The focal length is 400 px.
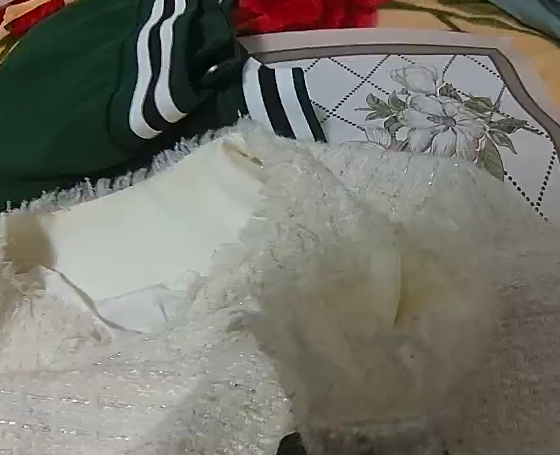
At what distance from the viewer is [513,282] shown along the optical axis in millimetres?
159

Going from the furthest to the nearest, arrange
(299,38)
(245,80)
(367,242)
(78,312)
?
(299,38), (245,80), (78,312), (367,242)

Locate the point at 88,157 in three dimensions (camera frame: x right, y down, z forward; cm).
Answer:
(-12.7, -4.9, 24.1)

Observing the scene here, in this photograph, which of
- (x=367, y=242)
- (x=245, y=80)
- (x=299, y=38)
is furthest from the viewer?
(x=299, y=38)

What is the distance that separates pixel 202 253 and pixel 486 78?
0.930 feet

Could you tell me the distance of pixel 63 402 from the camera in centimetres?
19.0

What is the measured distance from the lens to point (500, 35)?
0.35 m

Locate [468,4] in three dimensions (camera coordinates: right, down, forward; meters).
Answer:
(0.200, -0.272, 0.381)

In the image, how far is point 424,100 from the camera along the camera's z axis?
29.8 centimetres

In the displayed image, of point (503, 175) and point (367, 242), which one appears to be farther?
point (503, 175)

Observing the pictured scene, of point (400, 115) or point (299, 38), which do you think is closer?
point (400, 115)

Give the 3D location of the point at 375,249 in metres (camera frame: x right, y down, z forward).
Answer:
(0.040, 0.009, 0.167)

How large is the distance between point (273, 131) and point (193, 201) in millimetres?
65

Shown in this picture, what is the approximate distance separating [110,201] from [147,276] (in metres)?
0.06

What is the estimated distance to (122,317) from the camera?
0.21m

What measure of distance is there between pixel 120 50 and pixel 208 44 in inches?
2.89

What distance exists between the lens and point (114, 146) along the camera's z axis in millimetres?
242

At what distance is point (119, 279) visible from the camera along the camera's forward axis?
219mm

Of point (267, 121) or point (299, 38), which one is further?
point (299, 38)

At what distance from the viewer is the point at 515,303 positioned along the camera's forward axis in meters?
0.15

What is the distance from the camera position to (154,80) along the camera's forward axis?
24.2 centimetres

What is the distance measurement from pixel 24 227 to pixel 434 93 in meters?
0.32

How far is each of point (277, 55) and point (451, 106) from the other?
163 mm
